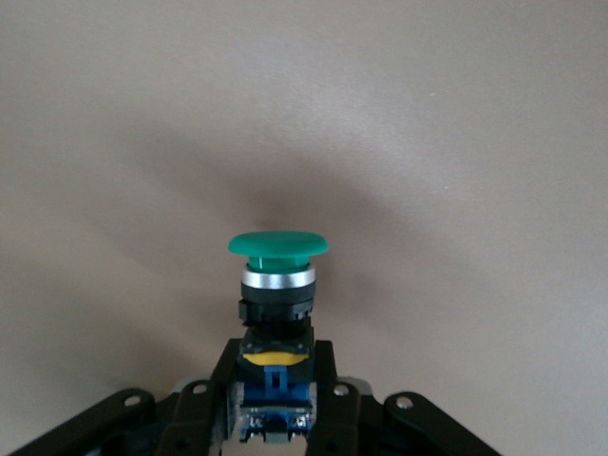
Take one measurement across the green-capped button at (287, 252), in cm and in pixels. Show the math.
Physical size ≈ 3.5 cm
Edges: (232, 252), (324, 252)
Size in the image = 324 - 232 = 92 px
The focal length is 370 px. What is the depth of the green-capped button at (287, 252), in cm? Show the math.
Depth = focal length · physical size / size in the image = 370 · 3.5 / 92 = 14.1 cm
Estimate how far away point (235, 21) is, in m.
0.196
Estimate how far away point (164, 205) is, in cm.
21.9
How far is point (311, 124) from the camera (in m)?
0.207
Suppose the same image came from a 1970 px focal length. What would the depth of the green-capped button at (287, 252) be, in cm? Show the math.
Depth = focal length · physical size / size in the image = 1970 · 3.5 / 92 = 74.9 cm
